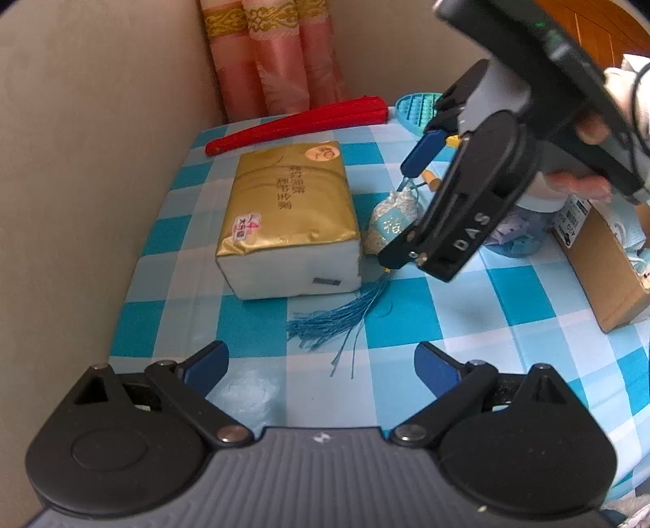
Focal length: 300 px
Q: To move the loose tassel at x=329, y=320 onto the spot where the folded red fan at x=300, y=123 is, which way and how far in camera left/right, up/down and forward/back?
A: 3.6 centimeters to the left, 25.0 centimeters up, 18.0 centimeters forward
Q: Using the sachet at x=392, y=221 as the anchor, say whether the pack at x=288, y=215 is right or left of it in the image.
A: left
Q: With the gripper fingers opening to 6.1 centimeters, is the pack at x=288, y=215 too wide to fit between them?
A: yes
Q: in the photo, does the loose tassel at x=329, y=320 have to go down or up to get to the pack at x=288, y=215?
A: up
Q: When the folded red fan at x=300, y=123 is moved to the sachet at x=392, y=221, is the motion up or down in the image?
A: down
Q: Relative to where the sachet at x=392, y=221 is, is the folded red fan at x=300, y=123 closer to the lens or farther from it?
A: farther
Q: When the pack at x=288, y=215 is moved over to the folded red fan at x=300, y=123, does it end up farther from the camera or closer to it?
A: farther
